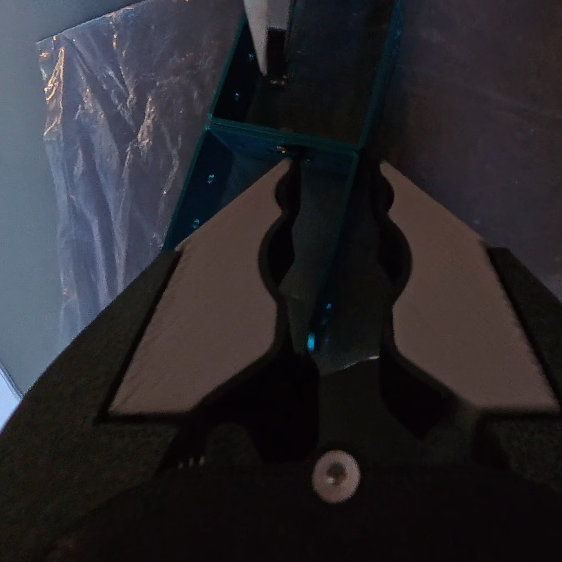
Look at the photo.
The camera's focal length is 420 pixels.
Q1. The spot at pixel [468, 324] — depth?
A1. 7.5 cm

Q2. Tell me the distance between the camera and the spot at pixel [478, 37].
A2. 14.0 cm

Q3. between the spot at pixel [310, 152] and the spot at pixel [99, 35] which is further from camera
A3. the spot at pixel [99, 35]

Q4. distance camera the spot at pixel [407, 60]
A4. 14.8 cm

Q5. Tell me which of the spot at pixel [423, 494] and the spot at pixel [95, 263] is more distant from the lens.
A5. the spot at pixel [95, 263]

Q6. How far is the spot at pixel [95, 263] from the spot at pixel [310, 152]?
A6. 9.8 cm

